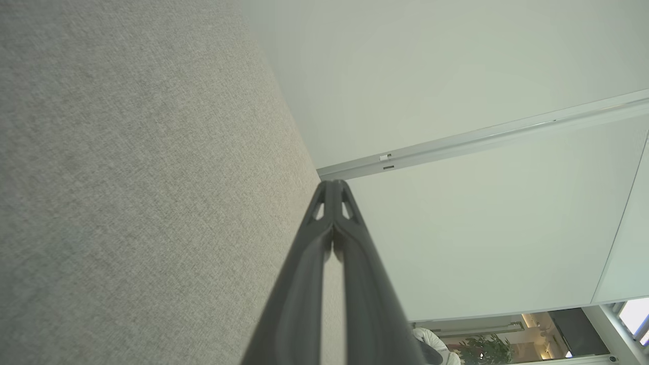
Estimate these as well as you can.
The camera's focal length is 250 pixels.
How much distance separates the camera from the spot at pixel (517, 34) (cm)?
54.0 cm
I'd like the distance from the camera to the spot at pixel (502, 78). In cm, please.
59.4 cm
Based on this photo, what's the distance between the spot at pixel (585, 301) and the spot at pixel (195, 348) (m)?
1.514 m
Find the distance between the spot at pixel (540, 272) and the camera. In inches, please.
36.8 in
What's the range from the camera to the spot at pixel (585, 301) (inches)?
38.9 in
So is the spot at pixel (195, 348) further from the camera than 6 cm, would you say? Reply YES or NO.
YES
